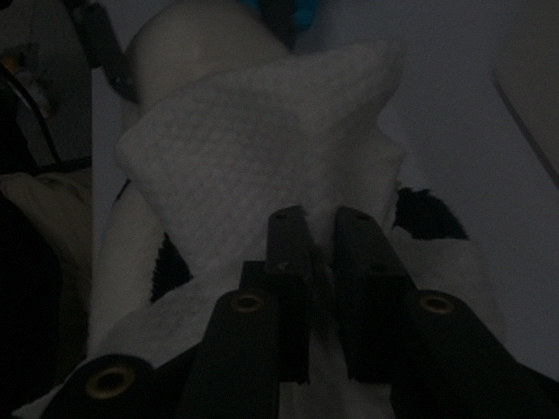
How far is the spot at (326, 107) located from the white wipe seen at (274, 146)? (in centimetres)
1.8 cm.
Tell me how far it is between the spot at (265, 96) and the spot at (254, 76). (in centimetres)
0.7 cm.
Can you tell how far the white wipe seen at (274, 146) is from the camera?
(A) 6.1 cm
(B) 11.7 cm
(B) 11.7 cm
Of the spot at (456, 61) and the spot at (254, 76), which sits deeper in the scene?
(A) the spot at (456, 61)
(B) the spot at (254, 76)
(A) the spot at (456, 61)
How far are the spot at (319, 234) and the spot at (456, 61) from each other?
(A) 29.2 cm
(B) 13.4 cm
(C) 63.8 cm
(A) 29.2 cm
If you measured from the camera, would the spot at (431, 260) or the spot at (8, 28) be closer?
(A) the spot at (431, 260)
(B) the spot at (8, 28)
(A) the spot at (431, 260)
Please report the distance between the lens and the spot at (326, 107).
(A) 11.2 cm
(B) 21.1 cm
(A) 11.2 cm
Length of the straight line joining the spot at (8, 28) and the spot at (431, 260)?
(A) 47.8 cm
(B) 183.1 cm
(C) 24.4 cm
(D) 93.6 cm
(B) 183.1 cm
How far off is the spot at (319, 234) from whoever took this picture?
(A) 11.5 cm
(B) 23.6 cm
(A) 11.5 cm
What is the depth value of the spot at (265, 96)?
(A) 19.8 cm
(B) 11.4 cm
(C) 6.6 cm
(B) 11.4 cm
